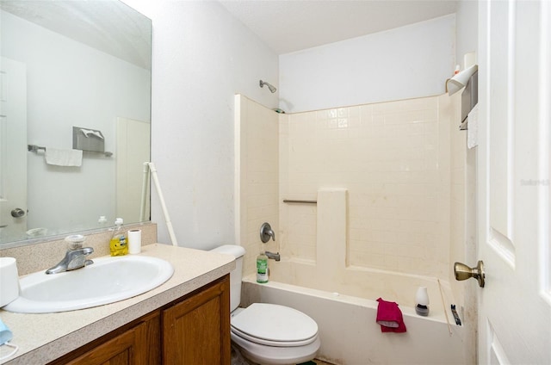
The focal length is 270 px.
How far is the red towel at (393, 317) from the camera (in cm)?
150.6
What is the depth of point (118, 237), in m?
1.12
